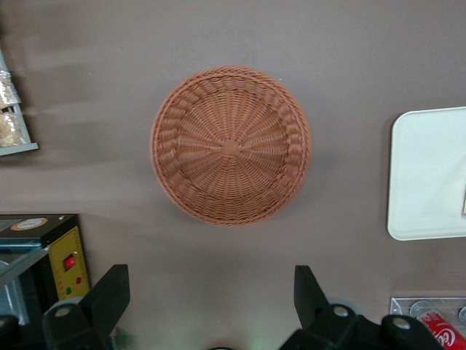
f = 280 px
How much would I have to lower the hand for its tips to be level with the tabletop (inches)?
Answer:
I'd estimate 16.5 in.
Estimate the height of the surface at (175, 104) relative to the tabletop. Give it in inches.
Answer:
It's 1.8 in up.
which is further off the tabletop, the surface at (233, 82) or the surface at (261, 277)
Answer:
The surface at (233, 82) is higher.
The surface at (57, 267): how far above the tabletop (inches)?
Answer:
Its height is 3.9 in.
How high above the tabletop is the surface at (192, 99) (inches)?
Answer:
It's 1.1 in up.
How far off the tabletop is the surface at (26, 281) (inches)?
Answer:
It's 5.2 in up.
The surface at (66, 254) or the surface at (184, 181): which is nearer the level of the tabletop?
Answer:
The surface at (184, 181) is lower.
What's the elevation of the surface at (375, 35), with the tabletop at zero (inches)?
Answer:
It's 0.0 in up.
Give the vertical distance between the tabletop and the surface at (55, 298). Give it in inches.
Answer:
It's 4.6 in up.
